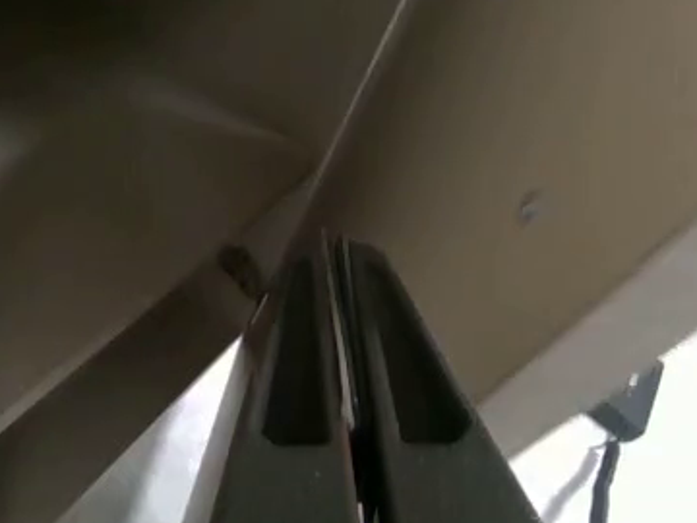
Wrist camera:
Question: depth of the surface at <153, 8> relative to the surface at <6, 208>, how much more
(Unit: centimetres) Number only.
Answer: 14.1

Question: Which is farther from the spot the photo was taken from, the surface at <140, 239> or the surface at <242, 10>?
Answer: surface at <242, 10>

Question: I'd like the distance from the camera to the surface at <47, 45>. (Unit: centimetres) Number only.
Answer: 51.3

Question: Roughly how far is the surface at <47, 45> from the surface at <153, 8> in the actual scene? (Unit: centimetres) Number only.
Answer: 9.5

